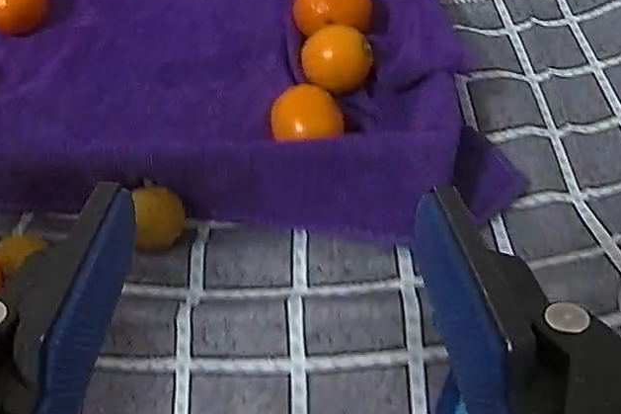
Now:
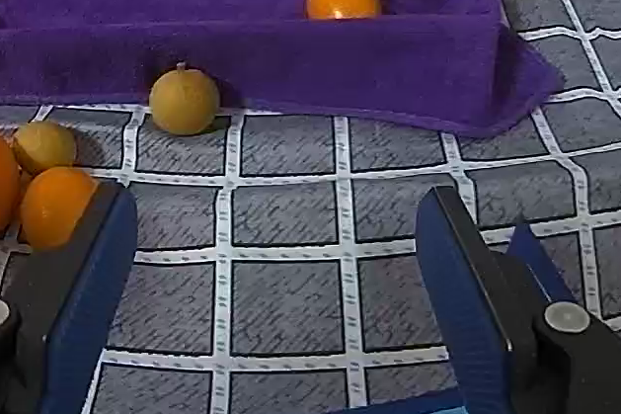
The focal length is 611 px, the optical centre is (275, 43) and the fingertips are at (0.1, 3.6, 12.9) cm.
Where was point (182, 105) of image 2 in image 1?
[150, 219]
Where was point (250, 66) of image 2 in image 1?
[214, 183]
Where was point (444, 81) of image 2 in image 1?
[400, 197]
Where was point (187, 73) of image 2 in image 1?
[154, 190]
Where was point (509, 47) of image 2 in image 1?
[475, 153]
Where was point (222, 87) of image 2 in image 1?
[187, 203]
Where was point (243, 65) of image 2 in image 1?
[207, 182]
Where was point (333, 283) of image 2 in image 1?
[283, 394]
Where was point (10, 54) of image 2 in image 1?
out of view
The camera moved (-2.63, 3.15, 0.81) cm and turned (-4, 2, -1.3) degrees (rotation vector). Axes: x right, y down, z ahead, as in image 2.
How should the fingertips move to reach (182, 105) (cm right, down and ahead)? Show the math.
In image 1: (150, 219)
Lens distortion: too large to triangulate
Depth ≈ 23.3 cm
Right of the camera = (x − centre x) × depth / focal length = (182 − 275) × 23.3 / 611 = -3.5 cm
Down from the camera = (y − centre y) × depth / focal length = (105 − 43) × 23.3 / 611 = 2.4 cm
Offset = (right, down, depth) − fingertips = (-3.5, 2.4, 23.3) − (0.1, 3.6, 12.9) = (-3.6, -1.2, 10.4) cm
Between the fingers? no
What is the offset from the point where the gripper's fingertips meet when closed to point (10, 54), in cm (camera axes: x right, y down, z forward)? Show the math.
In image 1: out of view, so can't triangulate
Depth ≈ 24.2 cm
Right of the camera ≈ -11.2 cm
Down from the camera ≈ 0.5 cm
Offset = (right, down, depth) − fingertips = (-11.2, 0.5, 24.2) − (0.1, 3.6, 12.9) = (-11.3, -3.1, 11.3) cm
Between the fingers? no
